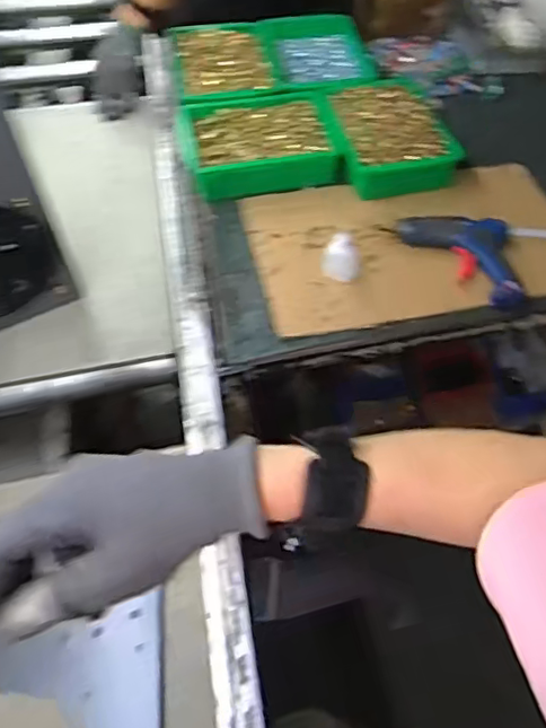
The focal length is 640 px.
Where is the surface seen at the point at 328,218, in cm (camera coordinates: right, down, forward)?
(9.4, -24.4, 103.5)

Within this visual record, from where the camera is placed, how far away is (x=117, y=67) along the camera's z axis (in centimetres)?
119.8

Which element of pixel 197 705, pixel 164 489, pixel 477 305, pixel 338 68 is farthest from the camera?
pixel 338 68

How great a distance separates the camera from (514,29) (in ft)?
4.035

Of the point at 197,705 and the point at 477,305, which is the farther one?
the point at 477,305

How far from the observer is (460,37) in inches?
48.00

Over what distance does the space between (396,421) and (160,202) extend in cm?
59.3

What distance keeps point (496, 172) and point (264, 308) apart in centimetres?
48.3

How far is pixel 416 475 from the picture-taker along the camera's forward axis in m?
0.355

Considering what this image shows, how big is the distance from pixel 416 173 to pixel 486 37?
0.479 meters

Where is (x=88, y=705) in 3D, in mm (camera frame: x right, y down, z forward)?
(-166, 308, 675)

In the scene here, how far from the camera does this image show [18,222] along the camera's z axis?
83.0 cm

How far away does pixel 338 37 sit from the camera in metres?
1.220

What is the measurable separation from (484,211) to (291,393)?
509 millimetres

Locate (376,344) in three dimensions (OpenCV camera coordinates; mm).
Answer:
(146, -30, 891)

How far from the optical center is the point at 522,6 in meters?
1.313

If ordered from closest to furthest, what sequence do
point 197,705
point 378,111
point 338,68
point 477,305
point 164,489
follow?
point 164,489 < point 197,705 < point 477,305 < point 378,111 < point 338,68

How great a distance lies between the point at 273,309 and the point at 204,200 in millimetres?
259

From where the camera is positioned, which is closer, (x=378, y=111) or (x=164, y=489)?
(x=164, y=489)

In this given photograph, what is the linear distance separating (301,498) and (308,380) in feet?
3.020

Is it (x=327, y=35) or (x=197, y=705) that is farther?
(x=327, y=35)

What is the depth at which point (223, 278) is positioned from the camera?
95.3 cm

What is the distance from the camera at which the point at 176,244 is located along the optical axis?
3.305 feet
